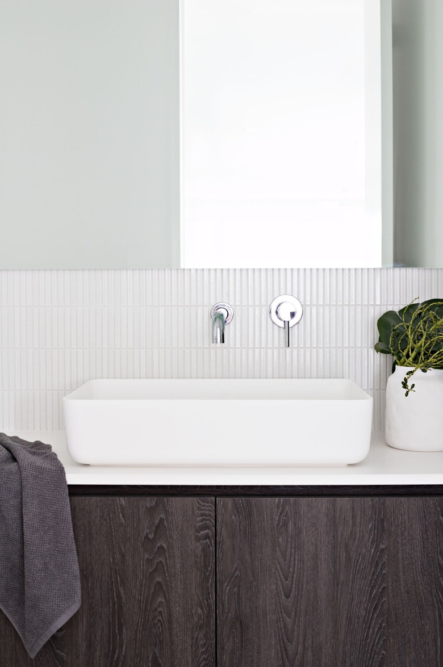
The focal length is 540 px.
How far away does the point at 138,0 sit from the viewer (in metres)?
1.46

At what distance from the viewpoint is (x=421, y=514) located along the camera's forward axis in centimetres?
107

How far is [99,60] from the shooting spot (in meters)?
1.46

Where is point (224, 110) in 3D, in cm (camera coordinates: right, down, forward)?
(1, -60, 146)

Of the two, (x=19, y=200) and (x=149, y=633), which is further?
(x=19, y=200)

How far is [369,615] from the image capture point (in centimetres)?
107

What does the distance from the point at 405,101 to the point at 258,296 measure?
650 millimetres

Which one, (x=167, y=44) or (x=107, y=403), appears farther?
(x=167, y=44)

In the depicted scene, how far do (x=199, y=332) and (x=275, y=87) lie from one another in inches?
27.3

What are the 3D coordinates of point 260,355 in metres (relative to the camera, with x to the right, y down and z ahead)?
(0.11, 0.06, 1.51)

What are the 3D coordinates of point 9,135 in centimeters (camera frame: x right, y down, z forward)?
(-58, -54, 147)

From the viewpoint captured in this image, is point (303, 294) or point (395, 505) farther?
point (303, 294)

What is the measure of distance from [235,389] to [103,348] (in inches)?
15.3

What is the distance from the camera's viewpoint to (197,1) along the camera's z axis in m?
1.46

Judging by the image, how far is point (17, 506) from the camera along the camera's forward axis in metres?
1.04

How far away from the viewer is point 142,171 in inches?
57.9

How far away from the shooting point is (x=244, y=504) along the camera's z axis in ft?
3.54

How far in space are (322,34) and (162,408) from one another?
1.09 m

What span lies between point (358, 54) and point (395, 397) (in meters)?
0.92

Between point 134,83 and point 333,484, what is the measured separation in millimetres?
1141

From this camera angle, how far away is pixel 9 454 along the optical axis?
1.10 m
